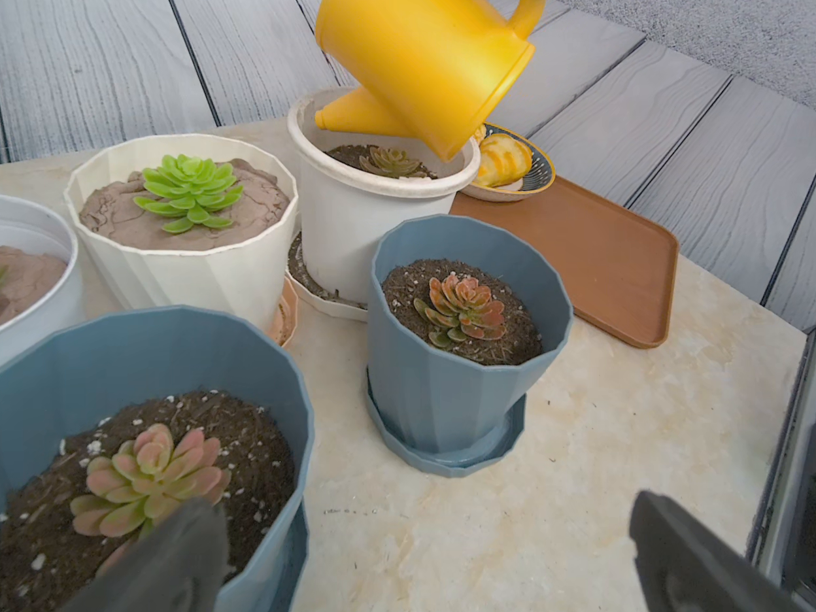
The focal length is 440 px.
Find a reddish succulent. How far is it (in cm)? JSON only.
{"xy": [462, 313], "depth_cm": 29.9}
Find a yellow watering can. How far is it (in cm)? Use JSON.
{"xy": [436, 57], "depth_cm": 25.9}
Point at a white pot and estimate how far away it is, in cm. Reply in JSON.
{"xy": [357, 204], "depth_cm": 34.0}
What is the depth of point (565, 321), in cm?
29.1
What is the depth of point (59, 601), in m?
0.168
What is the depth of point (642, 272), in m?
0.567
